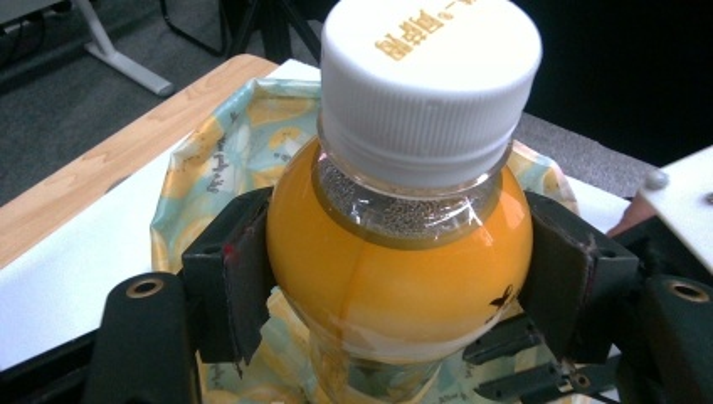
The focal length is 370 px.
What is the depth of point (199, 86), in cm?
45.5
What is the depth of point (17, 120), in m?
1.252
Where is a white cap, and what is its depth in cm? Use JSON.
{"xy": [433, 79], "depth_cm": 4.9}
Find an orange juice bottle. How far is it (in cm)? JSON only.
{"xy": [399, 253], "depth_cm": 6.9}
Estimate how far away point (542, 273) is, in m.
0.084
